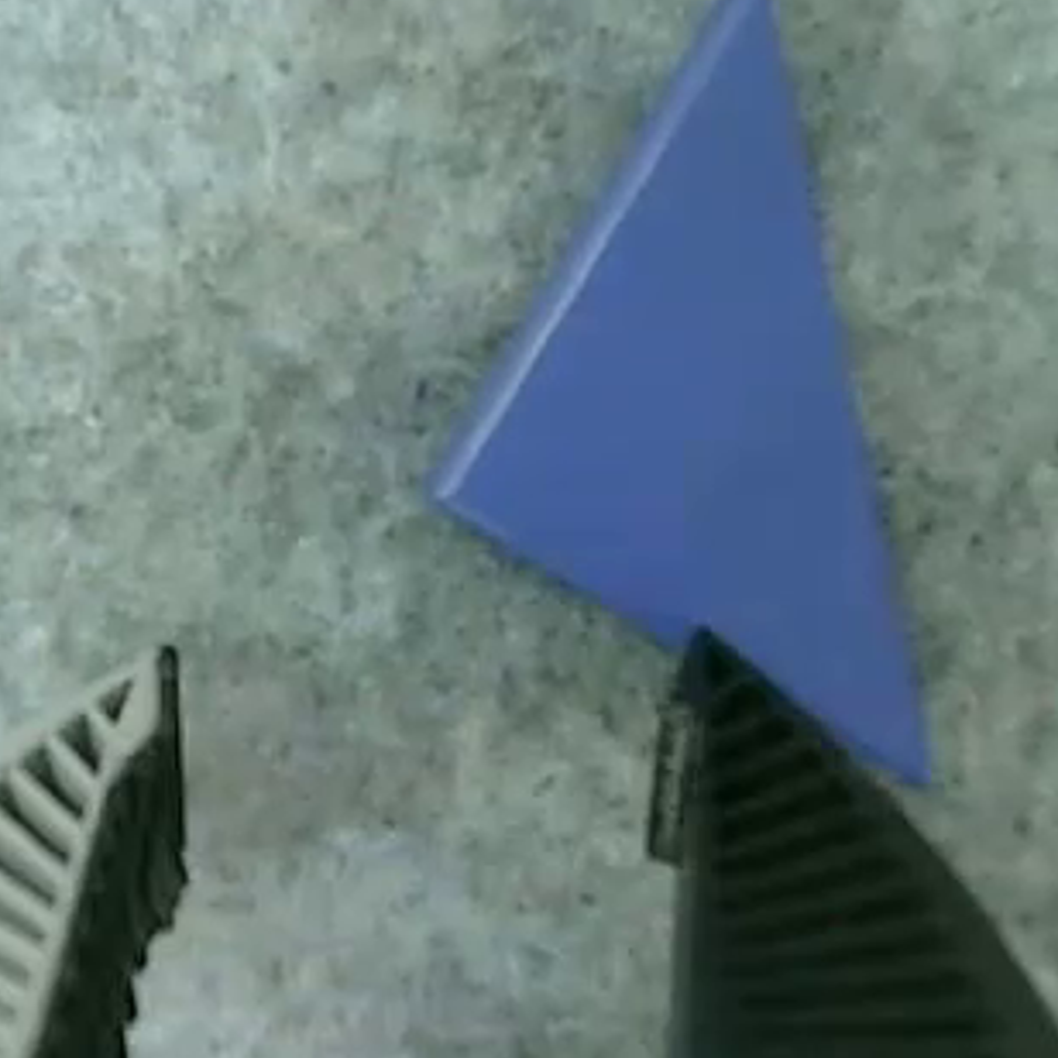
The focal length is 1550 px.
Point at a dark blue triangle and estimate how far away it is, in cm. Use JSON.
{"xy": [664, 441], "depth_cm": 12.3}
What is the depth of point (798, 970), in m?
0.090
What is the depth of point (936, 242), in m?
0.132
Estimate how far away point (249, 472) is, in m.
0.129
